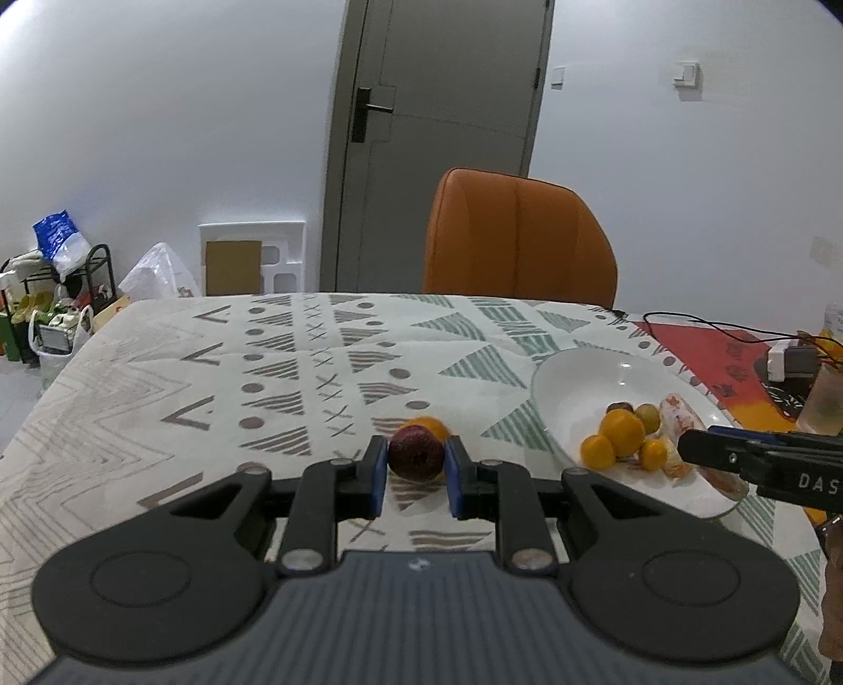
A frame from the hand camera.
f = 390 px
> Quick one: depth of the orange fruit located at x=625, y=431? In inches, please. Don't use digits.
ten inches
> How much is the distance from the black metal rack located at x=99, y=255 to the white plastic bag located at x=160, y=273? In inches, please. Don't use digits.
seventeen inches
